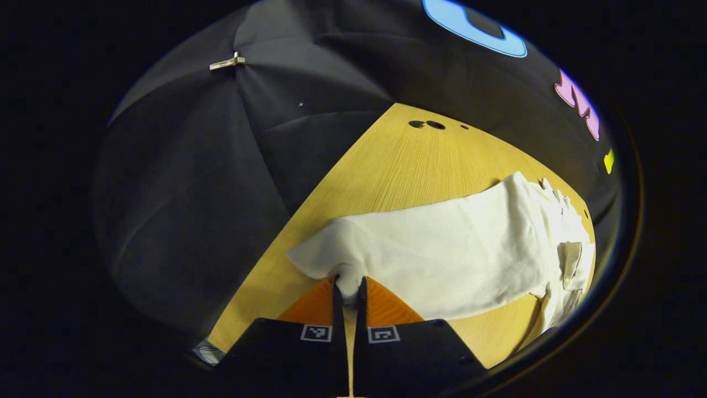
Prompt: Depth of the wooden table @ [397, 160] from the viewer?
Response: Its depth is about 0.294m.

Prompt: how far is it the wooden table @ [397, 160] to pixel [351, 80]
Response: Straight line: 0.349m.

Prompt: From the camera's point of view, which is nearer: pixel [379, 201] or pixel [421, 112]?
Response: Should be pixel [379, 201].

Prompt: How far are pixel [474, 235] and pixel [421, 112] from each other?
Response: Close to 0.464m.

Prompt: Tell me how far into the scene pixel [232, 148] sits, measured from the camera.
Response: Estimated at 0.365m.

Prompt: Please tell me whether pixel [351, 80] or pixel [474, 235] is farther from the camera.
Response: My answer is pixel [351, 80].

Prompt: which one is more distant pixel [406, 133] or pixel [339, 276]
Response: Pixel [406, 133] is farther.

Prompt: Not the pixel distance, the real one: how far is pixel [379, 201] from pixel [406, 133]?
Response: Estimated: 0.237m.

